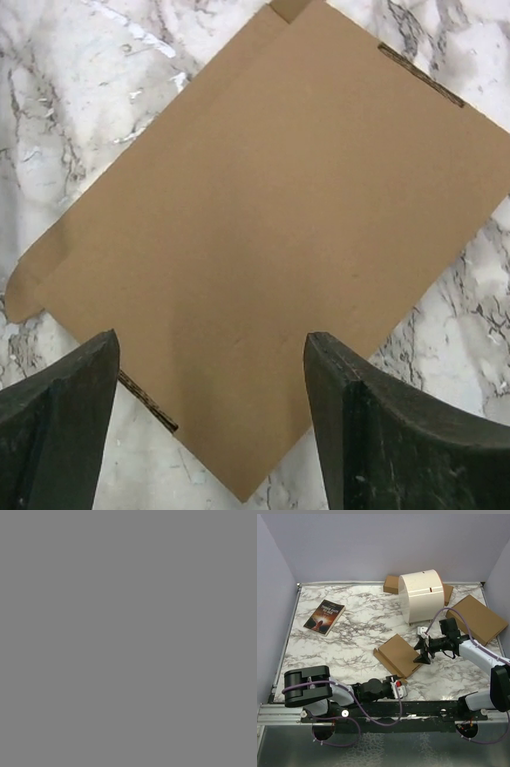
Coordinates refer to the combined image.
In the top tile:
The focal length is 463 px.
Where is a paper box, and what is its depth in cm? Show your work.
Position in the image: (289, 200)
Endpoints: (126, 386), (408, 63)
Apparent size = √((408 - 126)² + (386 - 63)²) = 429 px
True size ≈ 19.7 cm
Distance from the camera = focal length · true size / apparent size = 463 · 19.7 / 429 = 21.3 cm
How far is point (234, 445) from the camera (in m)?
0.192
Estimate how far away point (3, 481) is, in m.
0.073
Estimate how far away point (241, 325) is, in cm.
20.0
